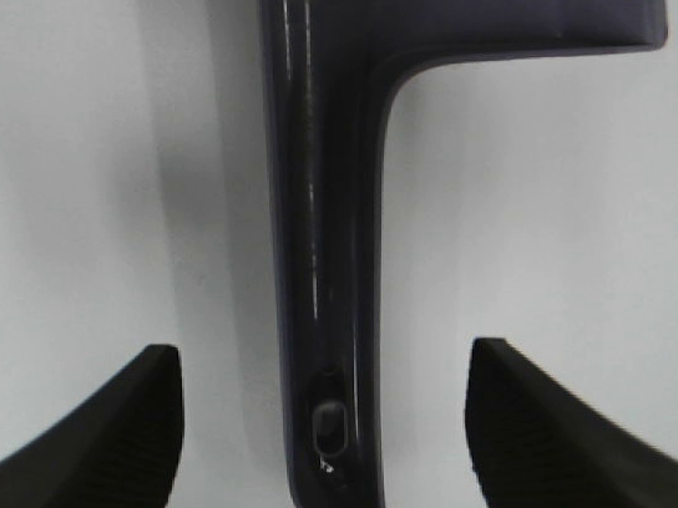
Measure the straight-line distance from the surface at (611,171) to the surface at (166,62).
15.1 cm
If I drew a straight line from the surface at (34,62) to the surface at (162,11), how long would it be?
3.8 cm
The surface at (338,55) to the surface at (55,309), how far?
11.5 cm
